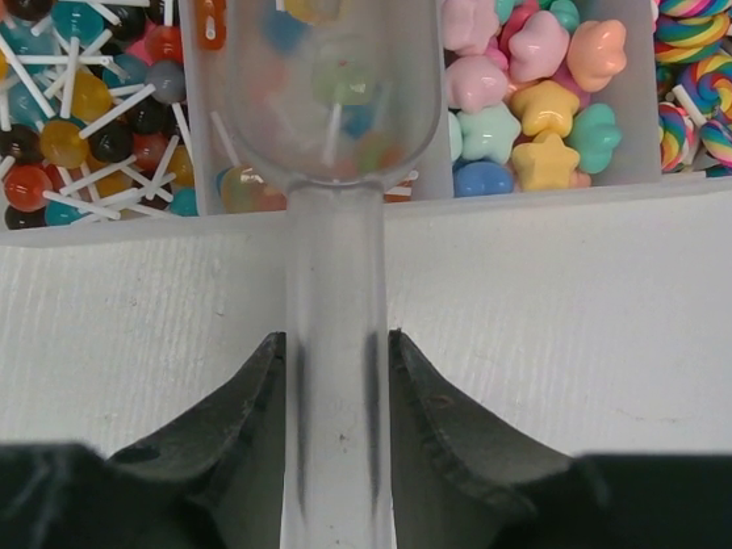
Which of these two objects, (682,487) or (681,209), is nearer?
(682,487)

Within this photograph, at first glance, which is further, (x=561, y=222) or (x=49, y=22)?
(x=561, y=222)

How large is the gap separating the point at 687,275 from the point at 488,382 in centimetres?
10.0

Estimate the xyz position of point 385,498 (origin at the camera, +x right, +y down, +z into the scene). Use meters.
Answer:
(0.004, 0.052, 0.131)

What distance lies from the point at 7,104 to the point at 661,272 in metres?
0.254

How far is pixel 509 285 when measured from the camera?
0.233 m

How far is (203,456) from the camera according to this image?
0.072 m

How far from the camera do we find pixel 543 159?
19.9 centimetres

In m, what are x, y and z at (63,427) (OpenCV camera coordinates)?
(-0.111, 0.056, 0.202)

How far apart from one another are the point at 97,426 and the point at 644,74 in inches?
8.93

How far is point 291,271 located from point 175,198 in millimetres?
69

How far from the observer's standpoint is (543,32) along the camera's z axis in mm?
199

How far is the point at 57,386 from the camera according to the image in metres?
0.202

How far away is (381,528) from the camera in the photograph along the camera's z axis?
5.02 inches

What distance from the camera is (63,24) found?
17.2 centimetres

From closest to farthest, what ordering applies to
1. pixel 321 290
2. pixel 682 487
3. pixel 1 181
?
pixel 682 487 < pixel 321 290 < pixel 1 181

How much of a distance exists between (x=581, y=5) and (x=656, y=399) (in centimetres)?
16.3

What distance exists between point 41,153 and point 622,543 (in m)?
0.197

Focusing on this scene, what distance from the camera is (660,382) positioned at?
0.245m

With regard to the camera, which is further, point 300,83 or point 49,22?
point 49,22

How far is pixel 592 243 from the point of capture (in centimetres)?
24.0

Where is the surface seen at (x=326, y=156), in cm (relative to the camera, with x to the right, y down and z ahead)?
(-1.0, -2.9, 14.2)

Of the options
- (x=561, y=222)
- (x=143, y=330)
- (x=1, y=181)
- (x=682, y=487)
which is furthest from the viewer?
(x=561, y=222)
